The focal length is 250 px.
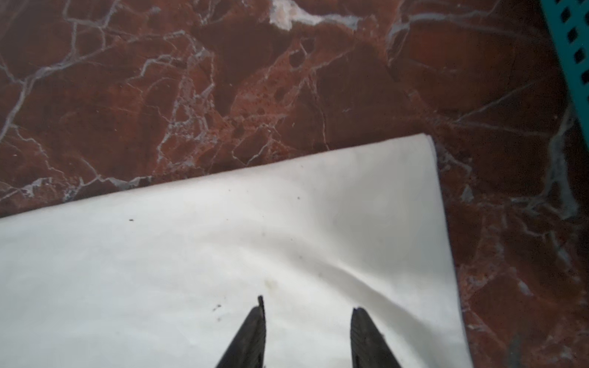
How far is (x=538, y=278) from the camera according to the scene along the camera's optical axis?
0.13 metres

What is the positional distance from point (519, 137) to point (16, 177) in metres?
0.36

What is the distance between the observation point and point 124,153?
0.632 feet

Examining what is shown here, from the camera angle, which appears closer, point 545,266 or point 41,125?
point 545,266

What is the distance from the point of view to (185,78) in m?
0.19

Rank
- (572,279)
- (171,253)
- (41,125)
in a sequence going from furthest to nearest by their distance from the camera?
(41,125)
(171,253)
(572,279)

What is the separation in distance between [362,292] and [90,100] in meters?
0.24

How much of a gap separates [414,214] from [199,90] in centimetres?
16.6

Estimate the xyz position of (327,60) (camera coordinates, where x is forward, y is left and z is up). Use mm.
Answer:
(164, -22, 77)

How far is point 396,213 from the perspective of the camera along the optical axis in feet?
0.48

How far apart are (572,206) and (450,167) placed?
62mm

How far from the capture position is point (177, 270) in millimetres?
171

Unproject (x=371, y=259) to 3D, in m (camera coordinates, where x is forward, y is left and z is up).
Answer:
(0.147, -0.045, -0.041)

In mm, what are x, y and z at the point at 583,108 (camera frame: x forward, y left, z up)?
(118, -145, 35)

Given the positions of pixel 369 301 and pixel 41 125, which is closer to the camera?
pixel 369 301

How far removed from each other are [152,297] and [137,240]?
0.122ft

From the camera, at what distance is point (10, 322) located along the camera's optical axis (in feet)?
0.63

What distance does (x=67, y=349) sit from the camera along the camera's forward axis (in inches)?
7.13

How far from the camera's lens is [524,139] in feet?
0.44

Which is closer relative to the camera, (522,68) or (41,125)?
(522,68)

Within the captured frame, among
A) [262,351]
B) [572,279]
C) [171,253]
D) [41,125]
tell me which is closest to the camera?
[262,351]

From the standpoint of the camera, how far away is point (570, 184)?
12.8 cm

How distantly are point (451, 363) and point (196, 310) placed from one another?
0.15 metres
